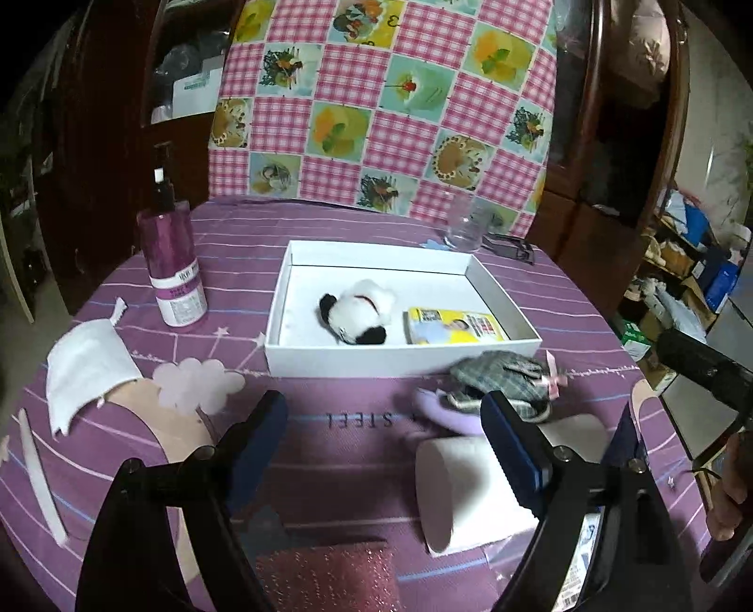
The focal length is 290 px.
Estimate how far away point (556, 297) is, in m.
0.44
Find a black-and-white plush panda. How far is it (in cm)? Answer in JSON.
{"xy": [360, 313], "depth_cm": 26.8}
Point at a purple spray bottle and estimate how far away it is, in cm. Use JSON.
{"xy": [172, 264], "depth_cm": 21.2}
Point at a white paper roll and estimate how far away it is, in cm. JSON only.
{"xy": [476, 490], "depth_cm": 12.6}
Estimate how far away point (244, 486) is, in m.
0.07
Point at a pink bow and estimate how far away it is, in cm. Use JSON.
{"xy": [554, 381], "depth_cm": 17.3}
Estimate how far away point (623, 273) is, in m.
0.69
